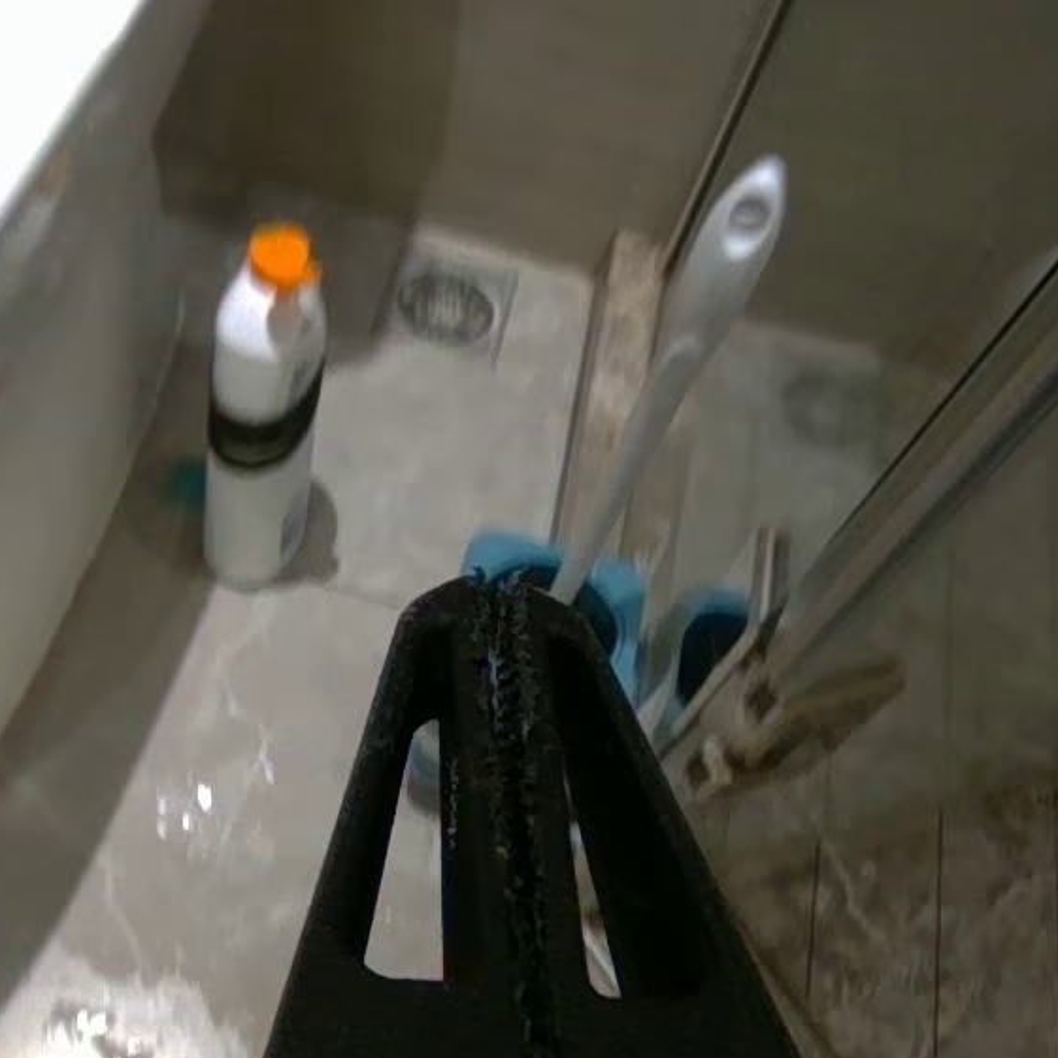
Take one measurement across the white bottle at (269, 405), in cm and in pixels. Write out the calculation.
Physical size ≈ 6.0 cm
Endpoints: (211, 401), (314, 409)
Size in pixels = √((314 − 211)² + (409 − 401)²) = 103 px
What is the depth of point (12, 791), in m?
0.753
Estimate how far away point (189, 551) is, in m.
0.844
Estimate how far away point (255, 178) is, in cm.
101.7
